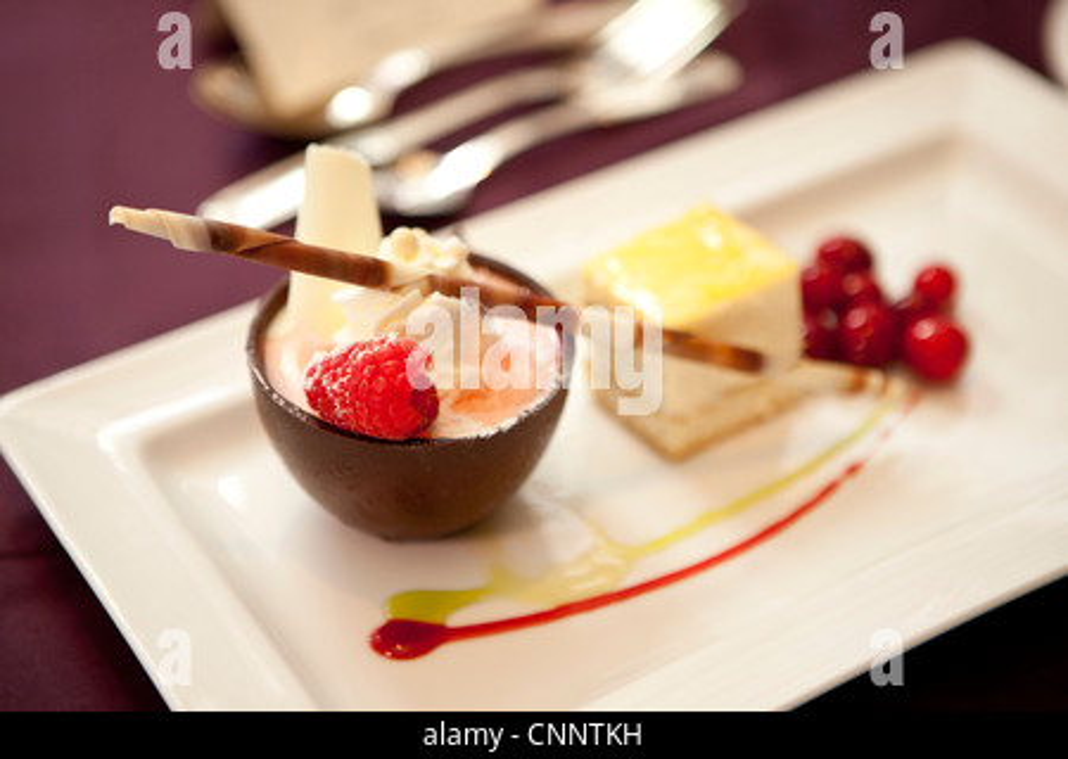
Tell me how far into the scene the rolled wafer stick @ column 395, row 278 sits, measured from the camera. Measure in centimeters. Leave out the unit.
34.5
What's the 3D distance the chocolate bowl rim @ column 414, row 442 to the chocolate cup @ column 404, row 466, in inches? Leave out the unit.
0.2
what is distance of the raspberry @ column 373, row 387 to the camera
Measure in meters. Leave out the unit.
0.334
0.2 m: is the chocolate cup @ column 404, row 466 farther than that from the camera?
Yes.
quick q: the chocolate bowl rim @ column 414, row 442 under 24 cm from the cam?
No.
